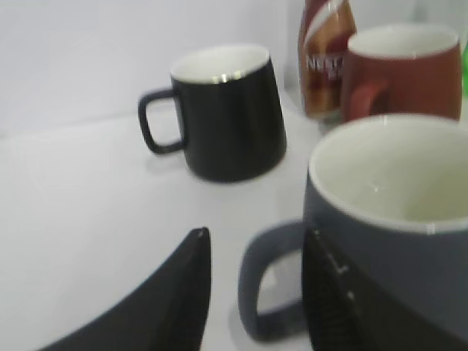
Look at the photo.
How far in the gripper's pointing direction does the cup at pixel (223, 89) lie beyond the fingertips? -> 169 mm
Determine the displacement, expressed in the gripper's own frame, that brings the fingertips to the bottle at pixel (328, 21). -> right by 66 mm, up by 64 mm and forward by 251 mm
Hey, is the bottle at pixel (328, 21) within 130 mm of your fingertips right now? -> no
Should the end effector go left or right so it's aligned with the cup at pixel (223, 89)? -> left
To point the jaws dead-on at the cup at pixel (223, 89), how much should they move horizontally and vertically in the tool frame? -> left by 20 mm and up by 22 mm
